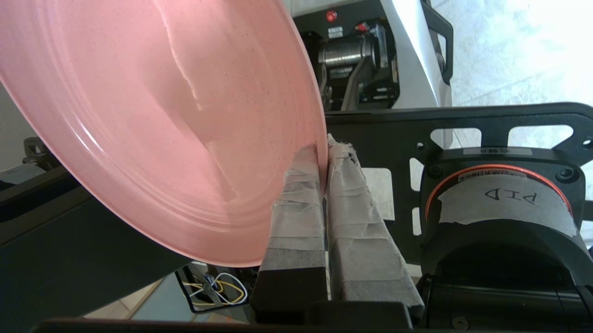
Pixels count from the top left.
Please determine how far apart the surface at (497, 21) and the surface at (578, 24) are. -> 19.1 centimetres
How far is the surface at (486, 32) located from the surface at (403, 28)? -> 32.9 centimetres
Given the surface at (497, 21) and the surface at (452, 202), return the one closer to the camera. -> the surface at (452, 202)
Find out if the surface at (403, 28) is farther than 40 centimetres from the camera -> yep
